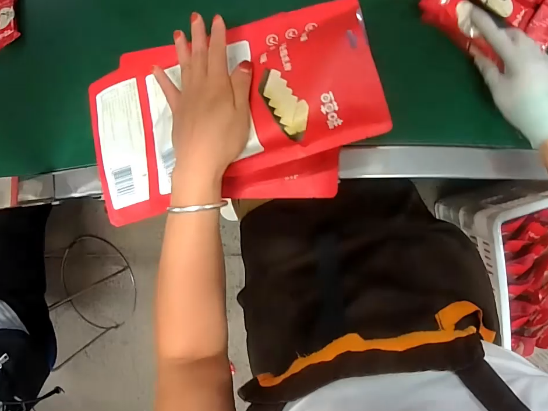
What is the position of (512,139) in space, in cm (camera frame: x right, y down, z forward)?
(29.6, -8.9, 37.2)

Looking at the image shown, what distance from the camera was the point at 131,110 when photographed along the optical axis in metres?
0.43

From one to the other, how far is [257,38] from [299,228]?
0.27 m

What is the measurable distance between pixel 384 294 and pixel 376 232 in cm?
8.9

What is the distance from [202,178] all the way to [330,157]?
151mm

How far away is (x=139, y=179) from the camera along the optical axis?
17.02 inches

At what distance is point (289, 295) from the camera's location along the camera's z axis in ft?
1.59

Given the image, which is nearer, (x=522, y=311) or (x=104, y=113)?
(x=104, y=113)

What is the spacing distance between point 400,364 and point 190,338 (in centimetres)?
20.3

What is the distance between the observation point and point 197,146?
340mm

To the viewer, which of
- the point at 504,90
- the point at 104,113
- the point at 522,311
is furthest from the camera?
the point at 522,311

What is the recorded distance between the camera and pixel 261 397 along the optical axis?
281mm

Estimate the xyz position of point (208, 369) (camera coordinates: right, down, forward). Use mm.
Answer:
(-68, 158, 320)

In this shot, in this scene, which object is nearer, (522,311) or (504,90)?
(504,90)

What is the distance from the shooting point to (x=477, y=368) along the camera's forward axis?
20.7 centimetres

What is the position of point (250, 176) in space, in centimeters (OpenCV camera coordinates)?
(-2.7, -3.3, 41.9)

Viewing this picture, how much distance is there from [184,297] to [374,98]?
0.27 meters

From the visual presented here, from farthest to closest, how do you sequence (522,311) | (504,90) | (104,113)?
(522,311) → (104,113) → (504,90)

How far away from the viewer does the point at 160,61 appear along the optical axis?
428 mm

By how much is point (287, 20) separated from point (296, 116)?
0.433 ft

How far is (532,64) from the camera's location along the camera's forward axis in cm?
28.2

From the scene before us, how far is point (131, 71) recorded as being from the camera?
431mm
